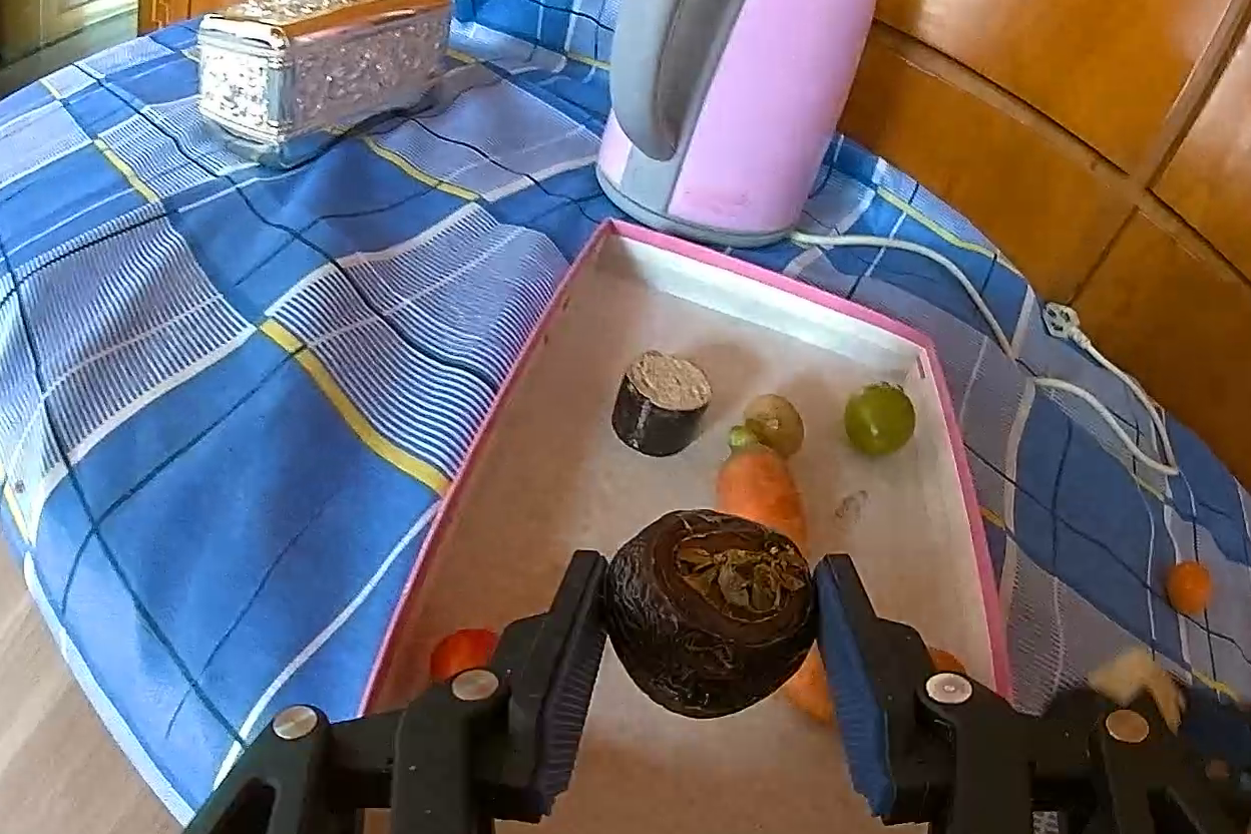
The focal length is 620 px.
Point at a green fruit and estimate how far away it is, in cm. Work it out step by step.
Position in the image: (880, 417)
Edge pixels: (873, 383), (887, 455)
Size in the image = sqrt((887 - 873)^2 + (455 - 383)^2) = 73 px
True size: about 3.3 cm
Depth = focal length * true size / size in the image = 620 * 3.3 / 73 = 28.0 cm
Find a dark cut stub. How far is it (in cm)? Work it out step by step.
Position in the image: (662, 402)
Edge pixels: (643, 455), (676, 357)
Size in the image = sqrt((676 - 643)^2 + (455 - 357)^2) = 103 px
True size: about 4.0 cm
Depth = focal length * true size / size in the image = 620 * 4.0 / 103 = 24.1 cm
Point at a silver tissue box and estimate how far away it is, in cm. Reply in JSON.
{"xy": [323, 64], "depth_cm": 27.8}
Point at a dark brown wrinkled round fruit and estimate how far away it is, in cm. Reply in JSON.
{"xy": [712, 610], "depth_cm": 10.2}
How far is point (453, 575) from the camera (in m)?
0.167
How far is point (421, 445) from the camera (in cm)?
20.3
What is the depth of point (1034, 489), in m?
0.322
